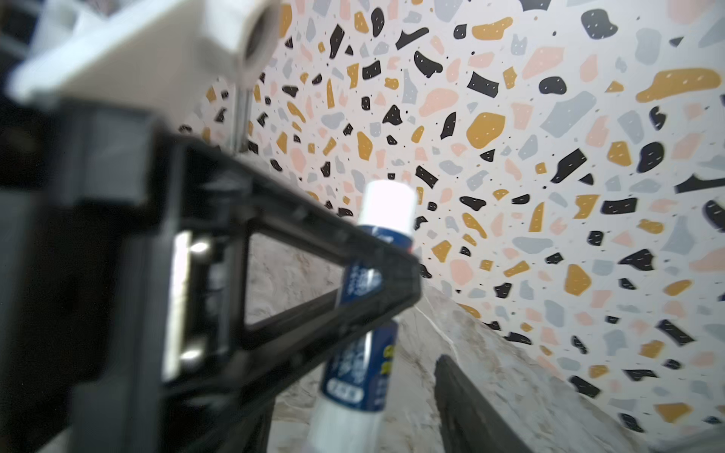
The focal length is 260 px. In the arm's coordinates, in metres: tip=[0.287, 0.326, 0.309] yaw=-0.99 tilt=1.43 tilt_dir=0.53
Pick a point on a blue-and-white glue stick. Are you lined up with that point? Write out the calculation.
Blue-and-white glue stick: at (346, 422)
Where the gripper would land if lowered straight down: (353, 369)
Offset right in the picture ≈ -0.002 m
Offset up in the picture ≈ -0.016 m
Picture right, in the arm's axes = (cos(yaw), sin(yaw)) = (cos(-0.99), sin(-0.99)) = (0.549, -0.836)
Picture up, in the arm's axes = (-sin(yaw), cos(yaw)) = (0.836, 0.549)
Move = offset right · picture right + offset up · picture up = -0.002 · (0.549, -0.836) + (-0.016) · (0.836, 0.549) = (-0.014, -0.007) m
Target = tip + move = (0.287, 0.326) + (-0.014, -0.007) = (0.273, 0.319) m
Length of the move = √((-0.014)² + (-0.007)²) = 0.016 m
Lined up (within 0.02 m)? 0.016 < 0.02, so yes
